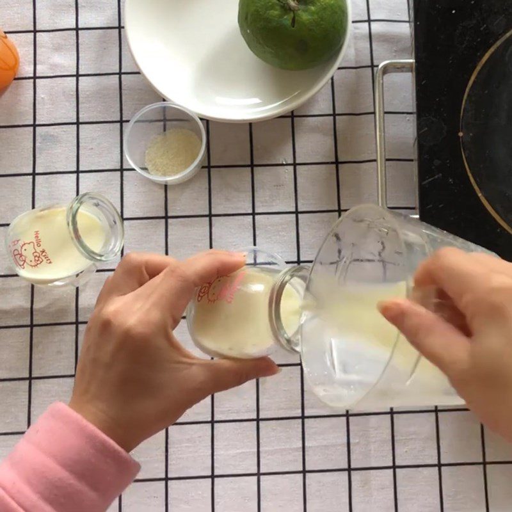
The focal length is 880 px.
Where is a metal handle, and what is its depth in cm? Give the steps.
Position in the image: (380, 120)
Opposite edges: (379, 205), (390, 60)
Size in pixels = √((390 − 379)² + (205 − 60)²) = 145 px
True size ≈ 10.7 cm
Depth = focal length × true size / size in pixels = 880 × 10.7 / 145 = 64.9 cm
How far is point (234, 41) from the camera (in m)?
0.717
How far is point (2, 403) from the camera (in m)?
0.685
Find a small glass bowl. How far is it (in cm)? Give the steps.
Position in the image: (158, 127)
Opposite edges: (125, 135), (205, 141)
Size in pixels = √((205 − 125)² + (141 − 135)²) = 80 px
True size ≈ 6.5 cm
Depth = focal length × true size / size in pixels = 880 × 6.5 / 80 = 71.5 cm
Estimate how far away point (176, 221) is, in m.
0.705
